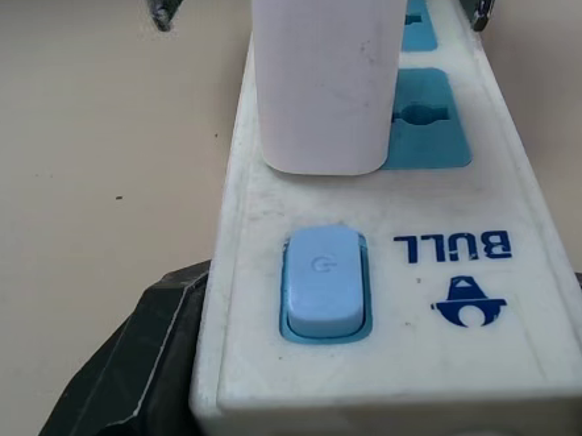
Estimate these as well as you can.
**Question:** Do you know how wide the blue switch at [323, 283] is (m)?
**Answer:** 0.012 m

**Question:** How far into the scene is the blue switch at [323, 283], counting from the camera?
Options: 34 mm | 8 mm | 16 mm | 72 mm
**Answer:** 72 mm

